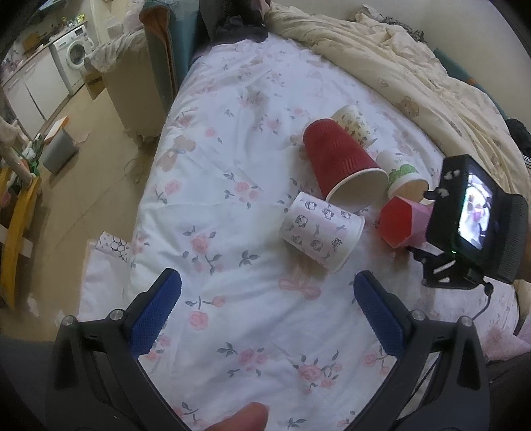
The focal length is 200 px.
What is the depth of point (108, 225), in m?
0.697
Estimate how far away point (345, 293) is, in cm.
21.3
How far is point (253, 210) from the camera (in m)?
0.244
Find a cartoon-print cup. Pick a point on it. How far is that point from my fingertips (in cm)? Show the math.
Where the fingertips would meet: pixel (266, 265), depth ~ 13.1 cm
Cartoon-print cup: pixel (327, 232), depth ~ 18.2 cm
Ahead = object depth - fingertip depth = 18.2 - 13.1 = 5.1 cm
Right of the fingertips ~ 5.6 cm
Down from the fingertips ~ -1.7 cm
Straight-line distance = sqrt(ahead**2 + right**2 + down**2) = sqrt(5.1**2 + 5.6**2 + (-1.7)**2) = 7.8 cm
